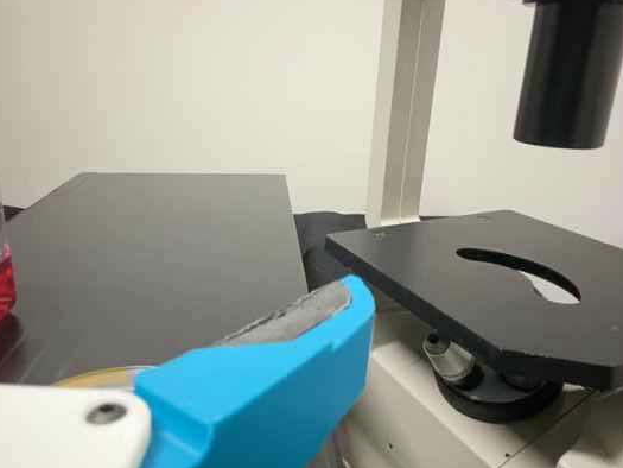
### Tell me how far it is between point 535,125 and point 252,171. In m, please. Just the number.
0.793

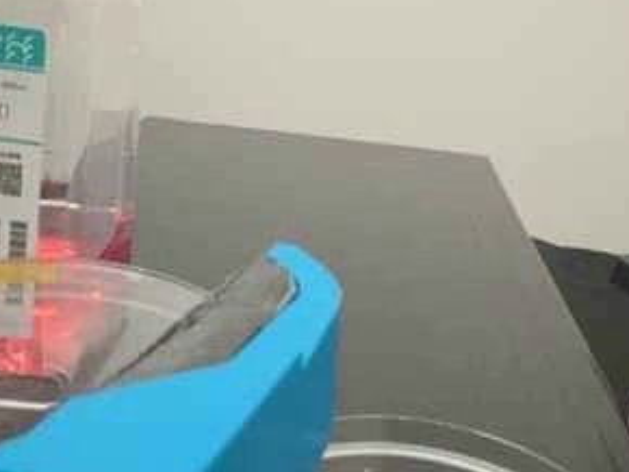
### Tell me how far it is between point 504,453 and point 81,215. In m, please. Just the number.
0.139

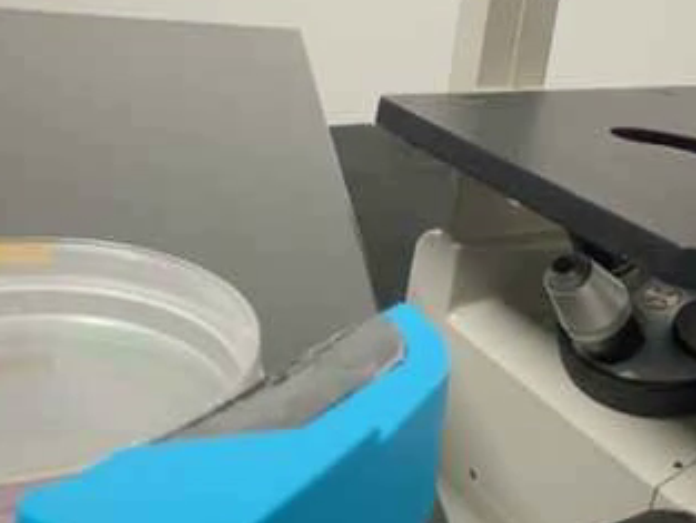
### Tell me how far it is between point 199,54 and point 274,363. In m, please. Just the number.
0.357

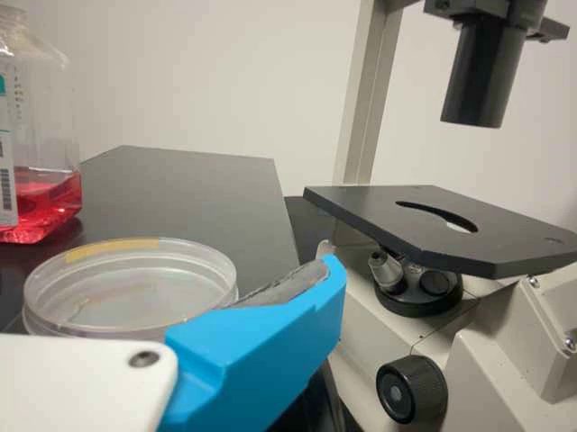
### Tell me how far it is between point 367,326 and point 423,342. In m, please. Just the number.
0.057

